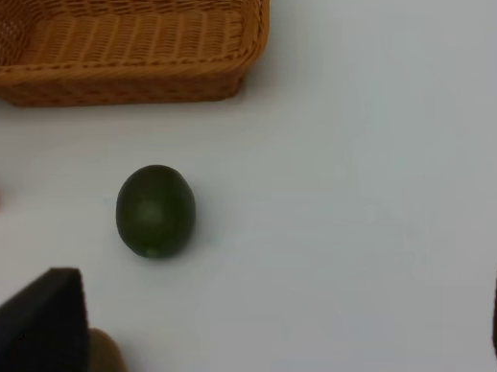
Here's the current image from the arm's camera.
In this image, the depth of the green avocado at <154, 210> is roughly 40.8 centimetres.
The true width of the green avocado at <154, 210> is 5.7 centimetres.
